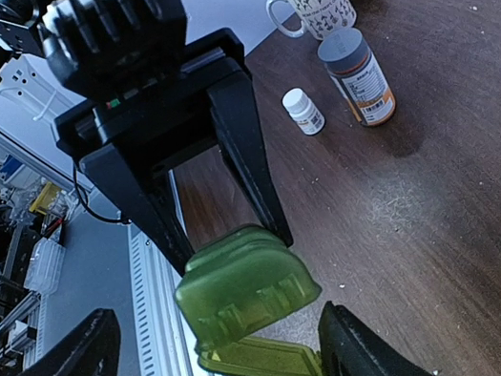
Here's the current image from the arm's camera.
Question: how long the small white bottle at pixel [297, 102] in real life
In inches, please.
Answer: About 2.5 inches.

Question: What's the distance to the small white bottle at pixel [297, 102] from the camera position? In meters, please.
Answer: I'd estimate 0.377 meters.

